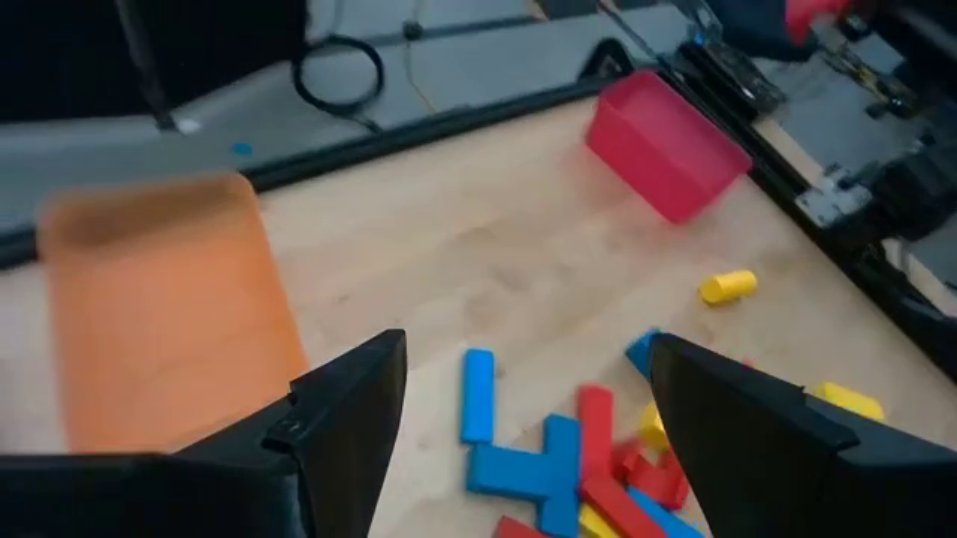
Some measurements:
Plotting raw top-origin pixel (x, y) centers on a standard y-up chart, which point sits nearer the chart's bottom, the red block at column 595, row 401 or the yellow block at column 589, row 516? Return JSON. Answer: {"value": "the red block"}
If you swept your eyes down from the top edge of the picture, which of the yellow block at column 589, row 516 or the red block at column 595, row 401 would you come to first? Return JSON. Answer: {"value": "the red block"}
